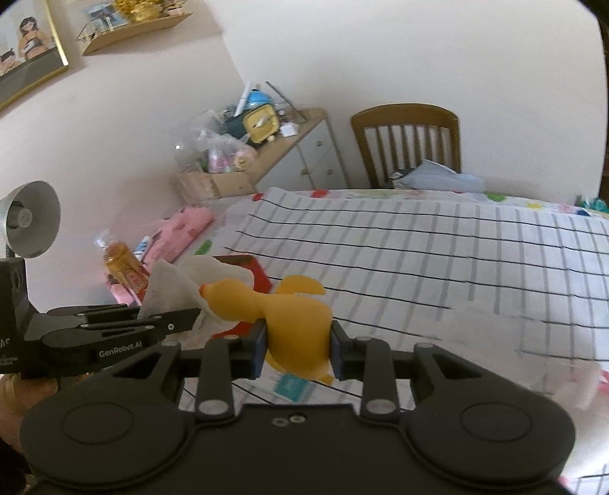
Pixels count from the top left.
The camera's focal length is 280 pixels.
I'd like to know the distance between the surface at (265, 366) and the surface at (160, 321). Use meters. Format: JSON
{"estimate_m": 0.172}
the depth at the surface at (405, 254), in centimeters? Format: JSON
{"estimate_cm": 41.2}
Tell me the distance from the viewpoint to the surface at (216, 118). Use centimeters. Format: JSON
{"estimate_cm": 91.4}
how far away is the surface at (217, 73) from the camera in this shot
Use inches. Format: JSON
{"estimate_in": 39.8}
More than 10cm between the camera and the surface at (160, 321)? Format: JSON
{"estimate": true}
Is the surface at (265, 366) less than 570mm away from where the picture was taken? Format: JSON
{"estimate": true}
